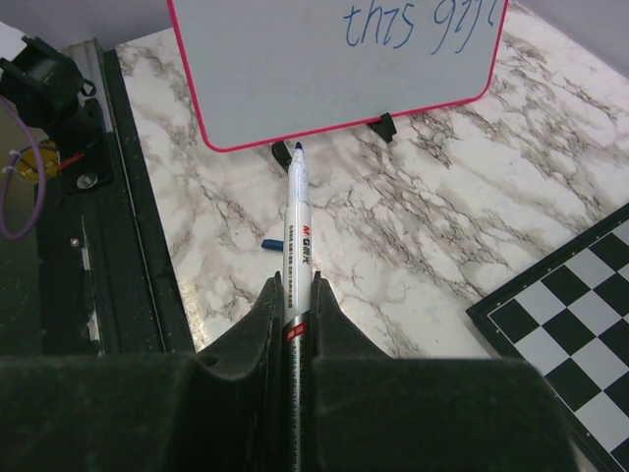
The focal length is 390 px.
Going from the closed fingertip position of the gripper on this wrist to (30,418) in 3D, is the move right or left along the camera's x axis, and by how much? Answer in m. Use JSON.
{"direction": "left", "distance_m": 0.016}

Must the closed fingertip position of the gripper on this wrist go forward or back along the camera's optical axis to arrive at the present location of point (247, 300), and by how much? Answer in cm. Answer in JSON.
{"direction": "forward", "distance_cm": 29.0}

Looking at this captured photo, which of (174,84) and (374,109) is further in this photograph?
(174,84)

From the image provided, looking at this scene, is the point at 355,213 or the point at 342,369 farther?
the point at 355,213

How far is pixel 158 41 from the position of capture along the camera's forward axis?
72.8cm

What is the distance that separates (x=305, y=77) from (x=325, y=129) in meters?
0.074

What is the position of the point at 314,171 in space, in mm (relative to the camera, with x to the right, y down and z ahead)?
(-3, -91, 528)

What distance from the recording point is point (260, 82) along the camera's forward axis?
17.79 inches

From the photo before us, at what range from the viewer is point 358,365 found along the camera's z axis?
0.033 meters

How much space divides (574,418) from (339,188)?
0.346 m

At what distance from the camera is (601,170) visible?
19.30 inches

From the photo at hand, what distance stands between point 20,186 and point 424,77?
1.962 feet

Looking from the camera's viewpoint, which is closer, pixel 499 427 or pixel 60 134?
pixel 499 427

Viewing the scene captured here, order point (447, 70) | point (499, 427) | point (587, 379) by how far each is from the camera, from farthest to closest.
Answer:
1. point (447, 70)
2. point (587, 379)
3. point (499, 427)

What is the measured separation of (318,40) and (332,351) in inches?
17.54

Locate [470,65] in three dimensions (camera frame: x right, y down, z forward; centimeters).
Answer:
(21.3, -24.0, 53.1)

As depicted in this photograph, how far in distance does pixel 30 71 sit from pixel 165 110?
0.617ft

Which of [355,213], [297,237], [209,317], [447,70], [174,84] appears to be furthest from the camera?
[174,84]

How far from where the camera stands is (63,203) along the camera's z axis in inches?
21.04

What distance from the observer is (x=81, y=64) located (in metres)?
0.710

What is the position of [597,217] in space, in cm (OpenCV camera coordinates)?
(33.4, -2.4, 45.5)

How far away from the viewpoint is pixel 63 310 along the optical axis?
450 mm

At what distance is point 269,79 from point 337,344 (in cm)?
43.0

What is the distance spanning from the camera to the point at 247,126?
1.555 ft

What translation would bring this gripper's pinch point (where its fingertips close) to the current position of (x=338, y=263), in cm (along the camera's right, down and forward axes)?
(3.1, 1.0, 30.5)

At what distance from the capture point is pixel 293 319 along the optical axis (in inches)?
3.92

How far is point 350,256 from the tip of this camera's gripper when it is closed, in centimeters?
31.2
